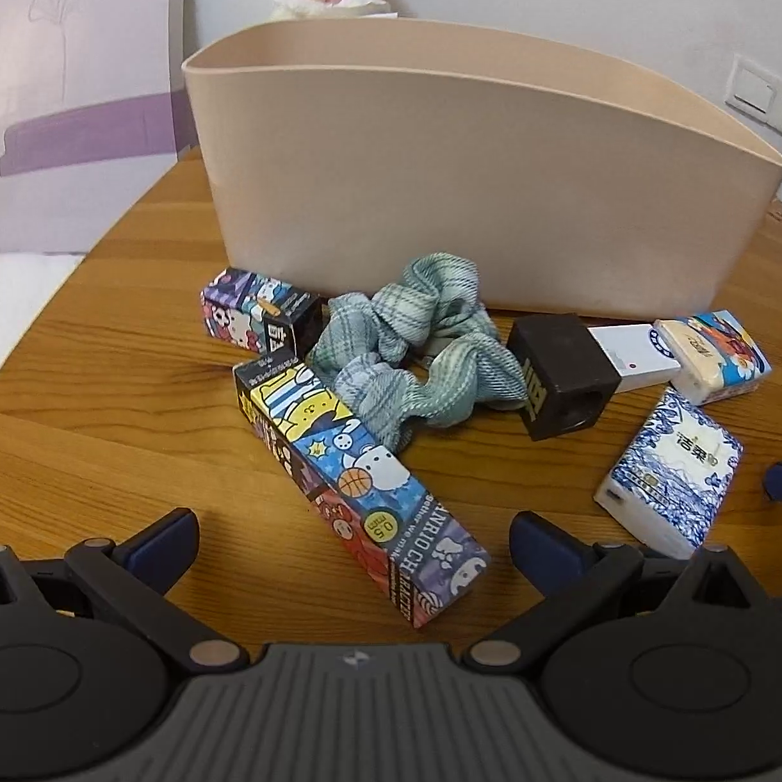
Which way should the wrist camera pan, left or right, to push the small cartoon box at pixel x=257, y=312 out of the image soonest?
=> Right
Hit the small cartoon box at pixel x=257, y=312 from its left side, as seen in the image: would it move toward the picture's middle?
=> Yes
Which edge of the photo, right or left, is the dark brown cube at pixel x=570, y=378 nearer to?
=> Right
